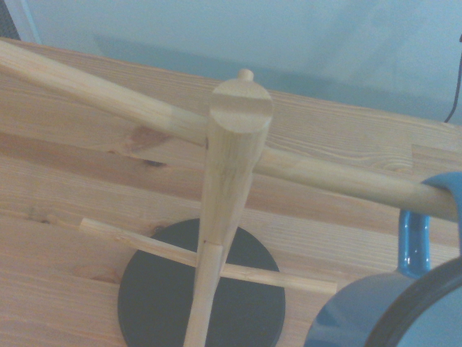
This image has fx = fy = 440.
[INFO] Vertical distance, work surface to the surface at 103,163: 0.0 cm
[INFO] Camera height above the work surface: 42.6 cm
